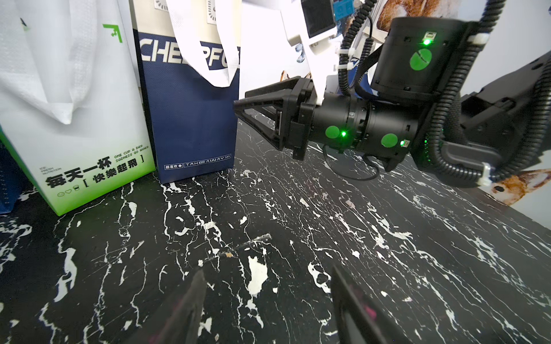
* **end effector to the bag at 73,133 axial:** 0.133m
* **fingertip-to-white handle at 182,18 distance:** 0.242m
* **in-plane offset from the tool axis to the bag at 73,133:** left by 0.205m, up by 0.028m
